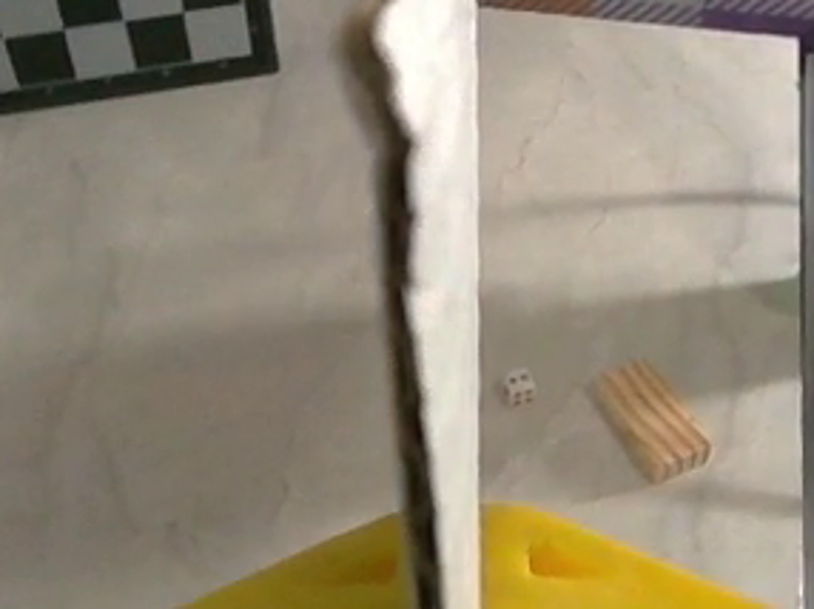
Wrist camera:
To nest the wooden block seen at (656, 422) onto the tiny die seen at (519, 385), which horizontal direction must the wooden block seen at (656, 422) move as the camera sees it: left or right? left
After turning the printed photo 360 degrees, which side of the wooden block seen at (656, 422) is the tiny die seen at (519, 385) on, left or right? left
